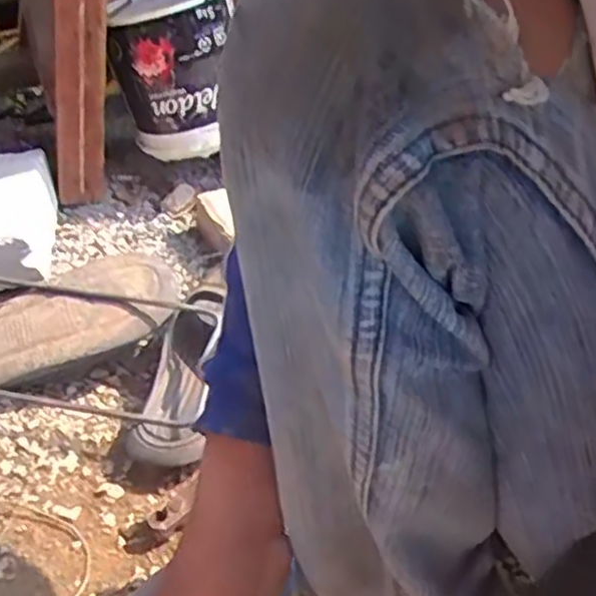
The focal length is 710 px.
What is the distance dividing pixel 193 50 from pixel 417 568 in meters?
0.728

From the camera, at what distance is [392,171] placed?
0.650ft

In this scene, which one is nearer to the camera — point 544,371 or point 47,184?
point 544,371

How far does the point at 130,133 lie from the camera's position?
1228 mm

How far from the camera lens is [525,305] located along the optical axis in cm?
23.3

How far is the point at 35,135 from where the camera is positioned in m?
1.277

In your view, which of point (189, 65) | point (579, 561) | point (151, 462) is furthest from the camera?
point (189, 65)

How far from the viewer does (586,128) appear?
220mm

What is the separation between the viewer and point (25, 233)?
92.3 centimetres

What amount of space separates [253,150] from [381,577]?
24.8cm

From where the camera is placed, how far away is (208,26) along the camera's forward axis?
0.884 metres

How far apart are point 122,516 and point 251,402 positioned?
285mm

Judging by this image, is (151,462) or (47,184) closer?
(151,462)

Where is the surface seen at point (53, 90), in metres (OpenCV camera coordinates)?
(-0.315, -0.267, 0.911)

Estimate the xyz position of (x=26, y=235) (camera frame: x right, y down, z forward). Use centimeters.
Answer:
(-35.5, -8.1, 92.7)

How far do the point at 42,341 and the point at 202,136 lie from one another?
373 mm

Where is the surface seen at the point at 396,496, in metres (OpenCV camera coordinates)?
(0.040, 0.080, 0.289)

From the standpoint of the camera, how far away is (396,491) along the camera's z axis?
28.7 centimetres

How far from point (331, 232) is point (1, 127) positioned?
1.170 m

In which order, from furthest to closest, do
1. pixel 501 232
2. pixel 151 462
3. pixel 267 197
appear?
1. pixel 151 462
2. pixel 267 197
3. pixel 501 232

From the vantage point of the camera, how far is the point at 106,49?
0.880 metres

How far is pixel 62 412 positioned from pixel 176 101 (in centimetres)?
43.5

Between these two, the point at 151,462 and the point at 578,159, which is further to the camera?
the point at 151,462
